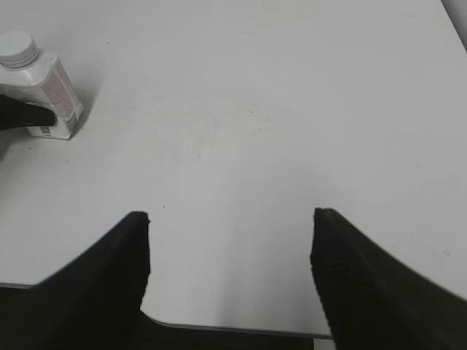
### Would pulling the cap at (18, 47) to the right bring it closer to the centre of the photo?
yes

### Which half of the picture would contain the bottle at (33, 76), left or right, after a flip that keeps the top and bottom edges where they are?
right

